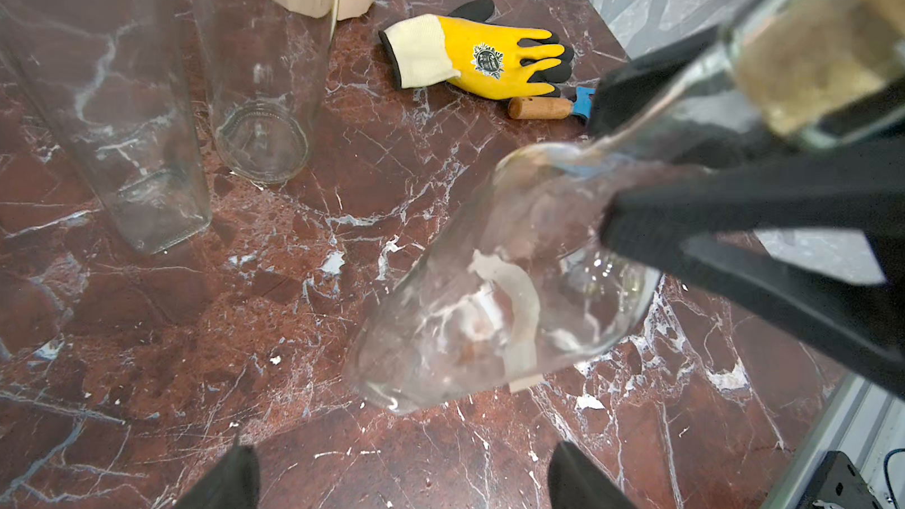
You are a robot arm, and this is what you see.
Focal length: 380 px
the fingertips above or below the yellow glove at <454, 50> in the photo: below
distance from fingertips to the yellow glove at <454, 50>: 407 mm
